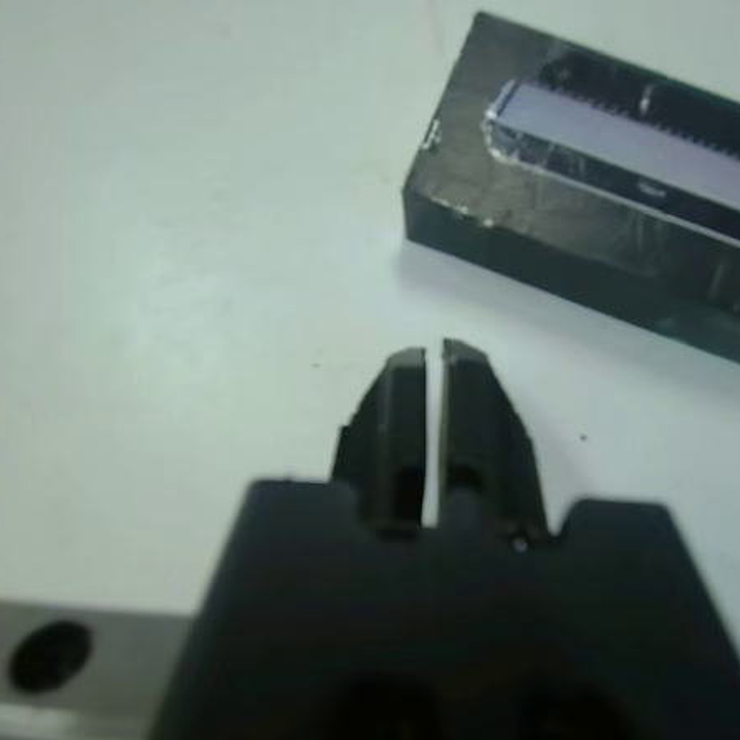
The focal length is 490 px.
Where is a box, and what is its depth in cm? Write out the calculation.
Pixel: (581, 174)
Endpoints: (610, 313), (693, 88)
Span in the image = sqrt((693 - 610)**2 + (313 - 88)**2) = 240 px
True span ~ 6.2 cm
Depth = focal length * true span / span in the image = 490 * 6.2 / 240 = 12.7 cm
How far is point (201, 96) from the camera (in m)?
0.156
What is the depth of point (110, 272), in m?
0.148
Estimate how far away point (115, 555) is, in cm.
13.8
